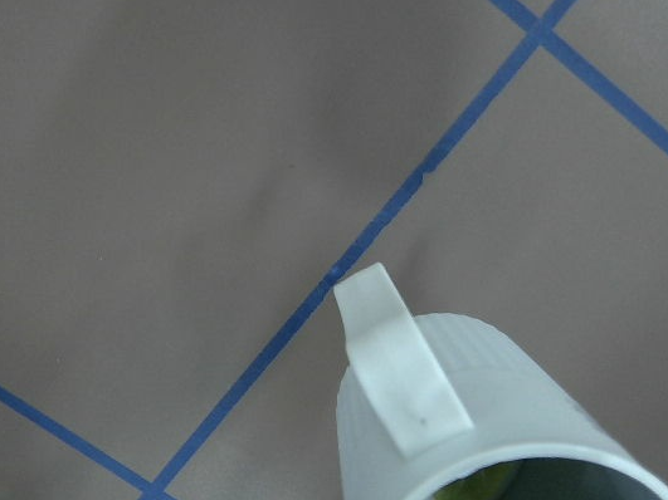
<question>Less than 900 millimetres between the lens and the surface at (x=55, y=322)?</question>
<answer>Yes</answer>
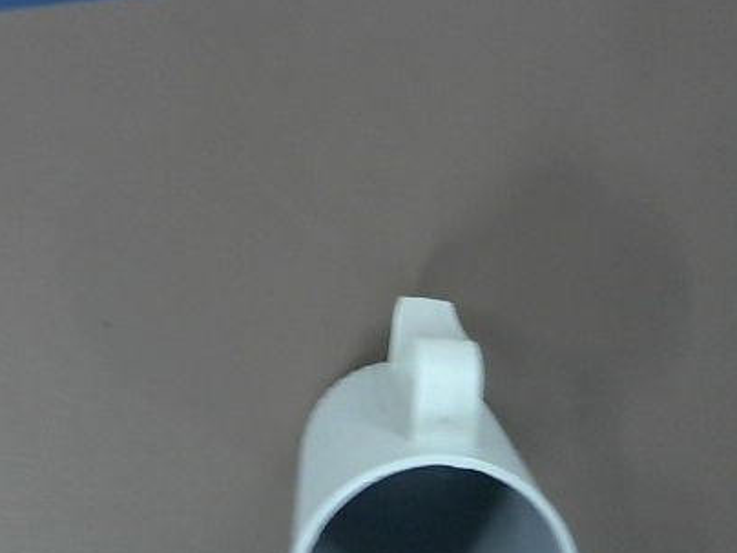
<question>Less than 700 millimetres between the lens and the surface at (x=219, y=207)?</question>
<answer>Yes</answer>
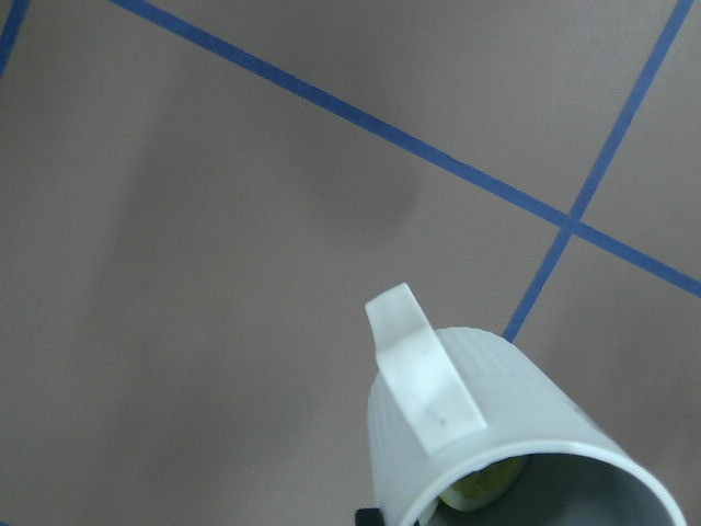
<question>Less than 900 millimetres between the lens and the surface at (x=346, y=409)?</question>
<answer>Yes</answer>
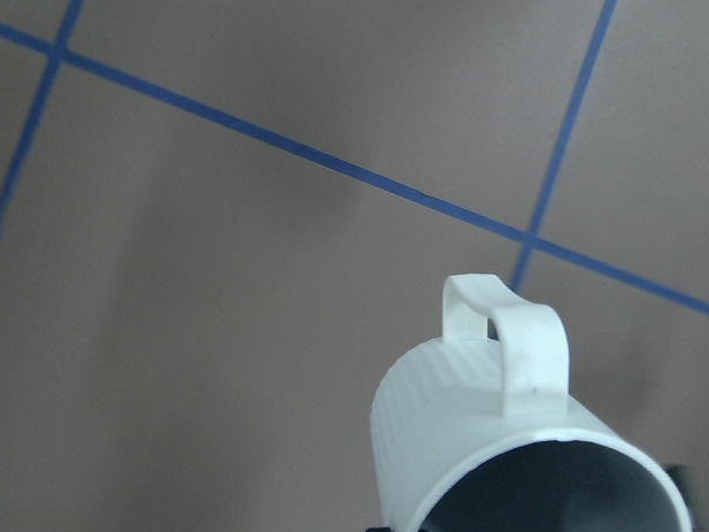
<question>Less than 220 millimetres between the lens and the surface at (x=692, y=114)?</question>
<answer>No</answer>
